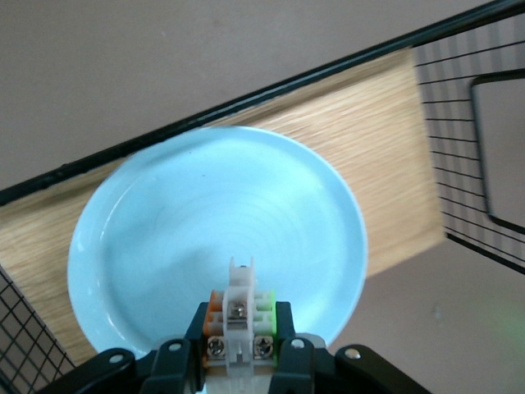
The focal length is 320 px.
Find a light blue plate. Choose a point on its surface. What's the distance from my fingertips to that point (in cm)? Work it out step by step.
Where the fingertips would meet: at (245, 320), depth: about 16.4 cm
Light blue plate: at (205, 222), depth: about 25.6 cm
Ahead = object depth - fingertip depth = 25.6 - 16.4 = 9.2 cm
Right of the fingertips: about -3.8 cm
Down from the fingertips: about -4.5 cm
Total distance = sqrt(ahead^2 + right^2 + down^2) = sqrt(9.2^2 + (-3.8)^2 + (-4.5)^2) = 10.9 cm
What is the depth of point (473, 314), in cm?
51.8
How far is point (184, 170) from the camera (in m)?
0.238
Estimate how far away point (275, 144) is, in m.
0.239
